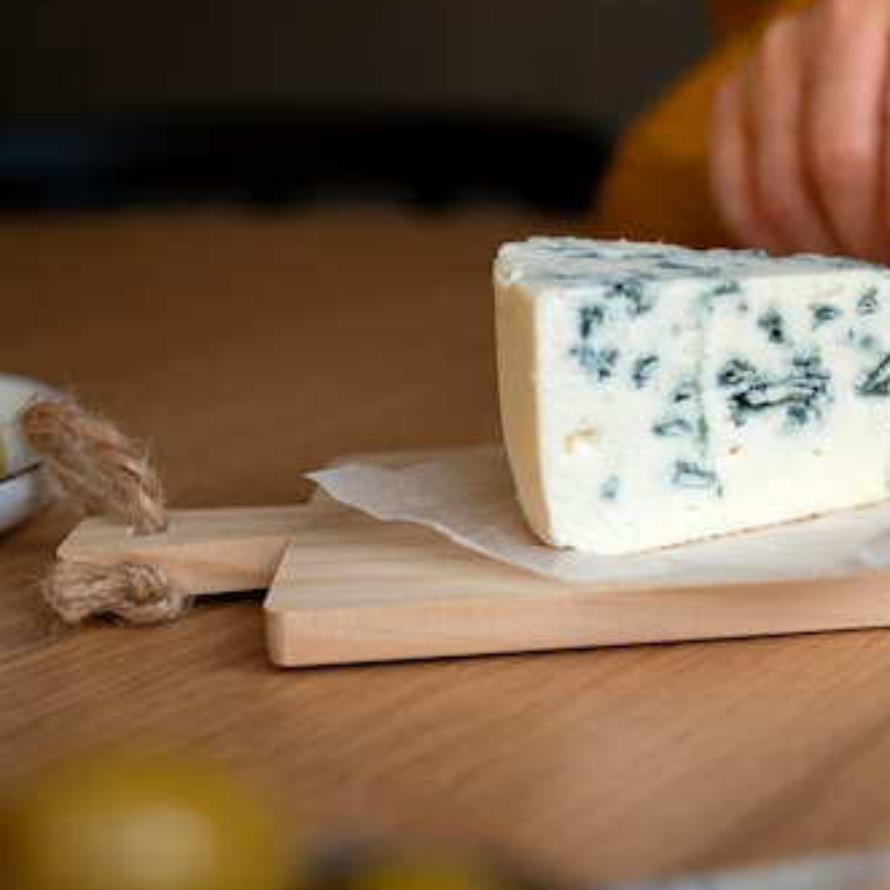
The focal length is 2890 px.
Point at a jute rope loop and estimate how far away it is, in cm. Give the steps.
Pixel: (100, 490)
Endpoints: (65, 399), (135, 622)
Apparent size = √((135 − 65)² + (622 − 399)²) = 234 px
Real size ≈ 5.4 cm
Distance = focal length × real size / apparent size = 2890 × 5.4 / 234 = 66.7 cm
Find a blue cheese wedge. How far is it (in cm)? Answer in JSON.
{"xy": [692, 388], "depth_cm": 67.2}
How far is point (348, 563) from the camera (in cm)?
64.6
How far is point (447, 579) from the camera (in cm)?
63.2
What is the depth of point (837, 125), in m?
0.813
